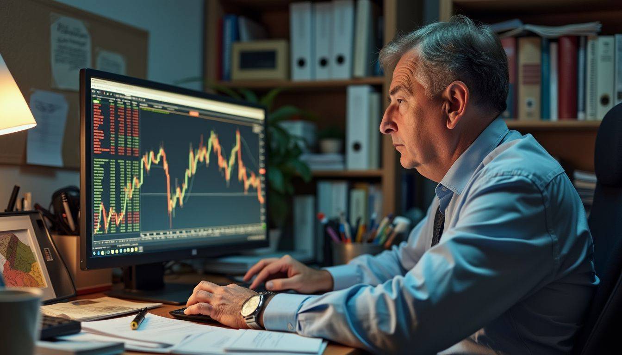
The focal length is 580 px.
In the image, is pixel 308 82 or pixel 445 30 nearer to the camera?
pixel 445 30

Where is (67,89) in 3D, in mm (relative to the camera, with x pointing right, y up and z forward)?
(-621, 224, 1482)

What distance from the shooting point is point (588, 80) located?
71.4 inches

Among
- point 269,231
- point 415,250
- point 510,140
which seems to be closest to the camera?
point 510,140

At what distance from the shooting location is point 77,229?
1298 mm

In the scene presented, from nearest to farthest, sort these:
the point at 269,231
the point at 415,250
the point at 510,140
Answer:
1. the point at 510,140
2. the point at 415,250
3. the point at 269,231

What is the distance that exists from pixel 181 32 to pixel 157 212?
0.95m

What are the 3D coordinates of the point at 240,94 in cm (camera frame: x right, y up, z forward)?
(-26, 31, 216)

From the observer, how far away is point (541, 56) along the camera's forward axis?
6.08 ft

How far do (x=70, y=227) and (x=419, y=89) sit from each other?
825 mm

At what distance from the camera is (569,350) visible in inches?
41.2

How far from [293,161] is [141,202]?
738 mm

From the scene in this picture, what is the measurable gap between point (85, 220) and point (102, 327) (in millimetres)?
247

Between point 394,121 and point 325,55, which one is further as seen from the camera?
point 325,55

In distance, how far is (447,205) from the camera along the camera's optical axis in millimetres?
1267

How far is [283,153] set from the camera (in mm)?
1908

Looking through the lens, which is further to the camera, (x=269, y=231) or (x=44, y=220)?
(x=269, y=231)

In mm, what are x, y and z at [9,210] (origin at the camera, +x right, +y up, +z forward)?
(-660, -72, 1268)

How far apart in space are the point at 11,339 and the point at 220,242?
30.3 inches

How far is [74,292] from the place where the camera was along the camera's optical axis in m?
1.19

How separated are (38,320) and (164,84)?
2.26 feet

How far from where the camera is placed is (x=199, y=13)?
7.07 ft

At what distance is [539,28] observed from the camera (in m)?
1.83
